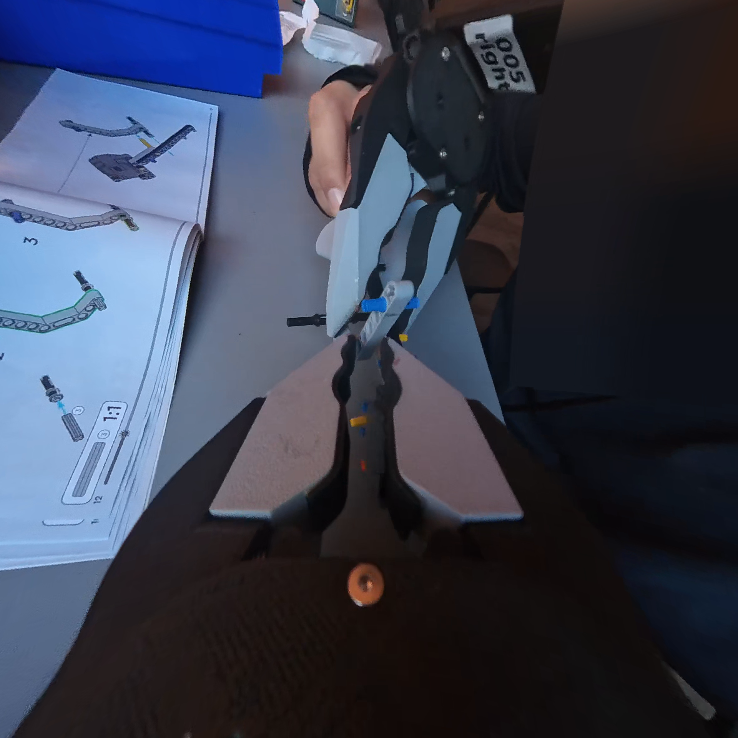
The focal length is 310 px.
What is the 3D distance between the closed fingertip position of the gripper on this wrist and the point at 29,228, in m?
0.18

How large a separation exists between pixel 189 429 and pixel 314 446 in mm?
111

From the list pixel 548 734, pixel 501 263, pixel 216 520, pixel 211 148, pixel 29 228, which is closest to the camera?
pixel 548 734

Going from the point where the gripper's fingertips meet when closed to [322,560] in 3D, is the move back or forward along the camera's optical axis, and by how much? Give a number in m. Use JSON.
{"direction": "back", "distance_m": 0.099}

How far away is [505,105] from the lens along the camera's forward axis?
1.005ft

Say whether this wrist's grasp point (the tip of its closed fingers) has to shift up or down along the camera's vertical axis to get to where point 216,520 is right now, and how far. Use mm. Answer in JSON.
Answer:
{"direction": "down", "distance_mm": 46}

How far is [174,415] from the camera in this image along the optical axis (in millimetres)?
159

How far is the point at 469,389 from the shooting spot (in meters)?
0.23

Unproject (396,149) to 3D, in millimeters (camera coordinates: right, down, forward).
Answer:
(14, -109, 154)

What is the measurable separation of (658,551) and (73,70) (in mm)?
579

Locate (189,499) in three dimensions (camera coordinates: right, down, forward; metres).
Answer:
(-0.039, 0.028, 0.067)

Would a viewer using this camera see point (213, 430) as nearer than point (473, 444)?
No

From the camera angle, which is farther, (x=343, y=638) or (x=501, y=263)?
(x=501, y=263)

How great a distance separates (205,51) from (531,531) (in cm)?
45.4

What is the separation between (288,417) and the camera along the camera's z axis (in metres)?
0.09

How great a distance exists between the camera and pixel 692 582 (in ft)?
0.55

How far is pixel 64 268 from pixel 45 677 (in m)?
0.17

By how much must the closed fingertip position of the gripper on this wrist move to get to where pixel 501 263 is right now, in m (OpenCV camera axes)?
(0.205, -0.147, 0.326)

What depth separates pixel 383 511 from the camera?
0.17 m

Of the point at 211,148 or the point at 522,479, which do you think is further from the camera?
the point at 211,148

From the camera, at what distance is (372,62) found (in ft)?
1.70

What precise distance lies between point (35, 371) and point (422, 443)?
186mm

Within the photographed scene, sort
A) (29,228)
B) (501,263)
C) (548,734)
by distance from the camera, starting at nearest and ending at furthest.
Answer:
(548,734)
(29,228)
(501,263)

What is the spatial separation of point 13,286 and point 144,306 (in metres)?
0.06

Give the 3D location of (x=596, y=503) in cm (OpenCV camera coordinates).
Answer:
(15.7, 9.3, 21.3)

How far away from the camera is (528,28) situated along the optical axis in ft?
0.43

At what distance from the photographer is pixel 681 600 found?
0.560 ft
